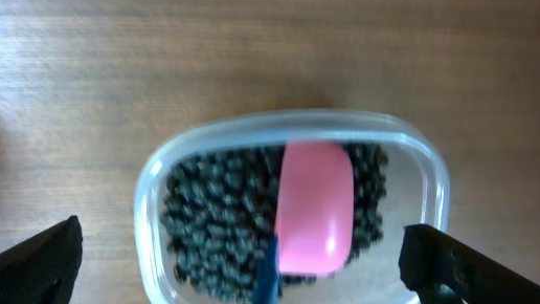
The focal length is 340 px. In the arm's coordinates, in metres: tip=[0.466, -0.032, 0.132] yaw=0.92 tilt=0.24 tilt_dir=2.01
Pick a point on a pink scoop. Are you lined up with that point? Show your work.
Pink scoop: pixel (316, 195)
Spot straight below the gripper: (229, 152)
Error right in the image ~ 0.042 m
Error up in the image ~ -0.021 m
Image right, in the arm's axes = (cos(yaw), sin(yaw)) = (cos(0.92), sin(0.92)) = (0.606, 0.796)
Image up, in the arm's axes = (-sin(yaw), cos(yaw)) = (-0.796, 0.606)
Move = error right * image right + error up * image up = 0.042 * (0.606, 0.796) + (-0.021) * (-0.796, 0.606) = (0.042, 0.021) m
Goal = tip + move = (0.466, -0.032) + (0.042, 0.021) = (0.508, -0.011) m
Distance to move = sqrt(0.042**2 + 0.021**2) = 0.047 m
Lined up (within 0.02 m)? 0.047 >= 0.02, so no
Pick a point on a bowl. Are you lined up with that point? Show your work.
Bowl: pixel (367, 283)
Spot straight below the gripper: (229, 152)
Error right in the image ~ 0.114 m
Error up in the image ~ -0.135 m
Image right, in the arm's axes = (cos(yaw), sin(yaw)) = (cos(0.92), sin(0.92)) = (0.606, 0.796)
Image up, in the arm's axes = (-sin(yaw), cos(yaw)) = (-0.796, 0.606)
Move = error right * image right + error up * image up = 0.114 * (0.606, 0.796) + (-0.135) * (-0.796, 0.606) = (0.177, 0.009) m
Goal = tip + move = (0.466, -0.032) + (0.177, 0.009) = (0.643, -0.023) m
Distance to move = sqrt(0.177**2 + 0.009**2) = 0.177 m
Lined up (within 0.02 m)? 0.177 >= 0.02, so no
